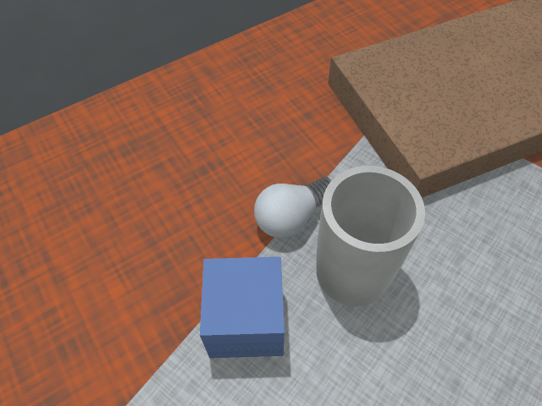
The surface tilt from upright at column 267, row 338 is 0 degrees.
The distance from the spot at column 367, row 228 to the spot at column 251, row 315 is 9.7 cm.
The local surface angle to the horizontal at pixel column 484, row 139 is 0 degrees.
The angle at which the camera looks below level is 57 degrees.
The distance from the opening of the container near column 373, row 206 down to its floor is 7.6 cm.
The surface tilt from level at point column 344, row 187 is 90 degrees.
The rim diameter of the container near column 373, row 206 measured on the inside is 4.3 cm.
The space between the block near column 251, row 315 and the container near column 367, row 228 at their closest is 2.2 cm.
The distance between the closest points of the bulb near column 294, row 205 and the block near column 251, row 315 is 2.8 cm.
